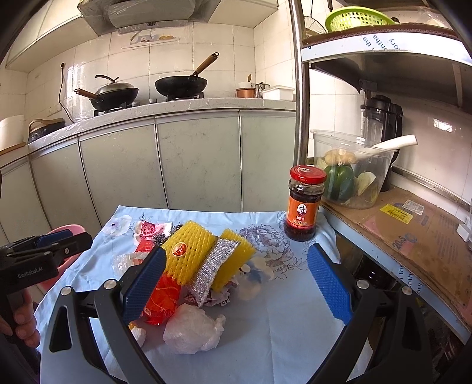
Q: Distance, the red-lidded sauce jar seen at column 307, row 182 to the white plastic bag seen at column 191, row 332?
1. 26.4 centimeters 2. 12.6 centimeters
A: 1. 26.4 centimeters
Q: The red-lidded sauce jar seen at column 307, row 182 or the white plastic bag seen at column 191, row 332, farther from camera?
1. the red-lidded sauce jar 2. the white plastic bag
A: 1. the red-lidded sauce jar
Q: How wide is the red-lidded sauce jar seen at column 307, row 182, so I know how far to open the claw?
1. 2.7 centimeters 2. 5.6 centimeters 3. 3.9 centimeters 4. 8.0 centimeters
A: 2. 5.6 centimeters
